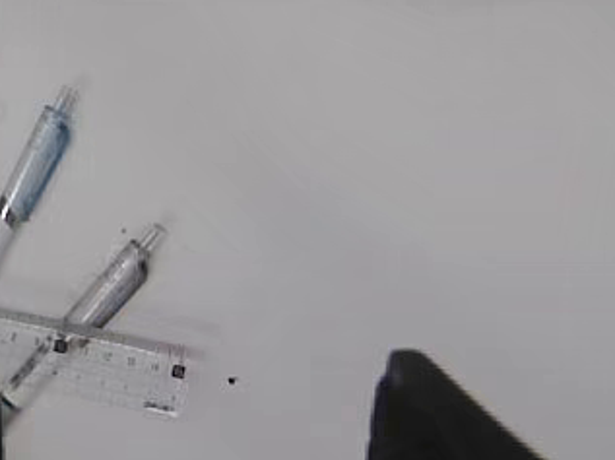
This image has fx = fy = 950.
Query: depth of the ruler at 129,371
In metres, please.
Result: about 0.391m
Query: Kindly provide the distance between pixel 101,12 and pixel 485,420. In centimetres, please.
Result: about 34.0cm
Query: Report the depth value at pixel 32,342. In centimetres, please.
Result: about 38.9cm
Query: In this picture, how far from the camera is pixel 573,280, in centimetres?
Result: about 40.7cm
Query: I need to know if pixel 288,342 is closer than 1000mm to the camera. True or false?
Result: true
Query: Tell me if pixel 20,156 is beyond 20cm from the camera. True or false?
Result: true
